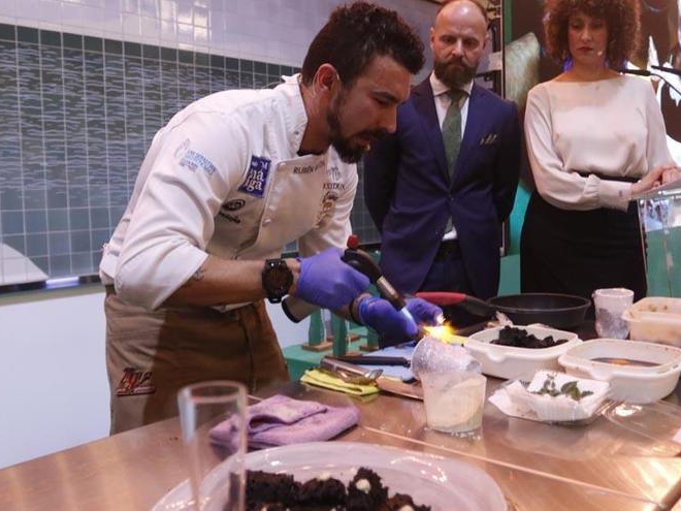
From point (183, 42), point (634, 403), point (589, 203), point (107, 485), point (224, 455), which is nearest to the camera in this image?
point (224, 455)

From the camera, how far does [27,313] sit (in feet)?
7.85

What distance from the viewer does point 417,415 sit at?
119 cm

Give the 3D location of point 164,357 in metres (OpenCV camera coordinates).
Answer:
(-0.42, 0.24, 1.65)

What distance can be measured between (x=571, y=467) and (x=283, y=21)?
2660 millimetres

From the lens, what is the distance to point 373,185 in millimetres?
2624

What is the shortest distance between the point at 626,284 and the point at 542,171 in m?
0.52

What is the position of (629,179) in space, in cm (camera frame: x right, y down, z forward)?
(96, -25, 222)

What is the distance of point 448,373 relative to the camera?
3.69 ft

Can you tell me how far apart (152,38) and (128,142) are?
0.41 m

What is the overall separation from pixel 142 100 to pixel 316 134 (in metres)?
1.21

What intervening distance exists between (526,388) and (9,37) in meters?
2.00

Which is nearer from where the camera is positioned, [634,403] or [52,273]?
[634,403]

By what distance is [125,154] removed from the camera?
260 centimetres

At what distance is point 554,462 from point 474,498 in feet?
0.70

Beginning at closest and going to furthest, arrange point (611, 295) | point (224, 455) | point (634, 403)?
point (224, 455)
point (634, 403)
point (611, 295)

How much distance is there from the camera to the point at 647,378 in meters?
1.18

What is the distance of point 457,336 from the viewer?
1.58m

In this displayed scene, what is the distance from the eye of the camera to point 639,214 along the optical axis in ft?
6.81

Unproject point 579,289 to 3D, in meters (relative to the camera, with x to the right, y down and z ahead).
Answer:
(0.83, 0.12, 2.34)

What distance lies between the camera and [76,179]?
247cm

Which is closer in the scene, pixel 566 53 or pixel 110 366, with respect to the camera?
pixel 110 366

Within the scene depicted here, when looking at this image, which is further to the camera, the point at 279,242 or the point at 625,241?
the point at 625,241
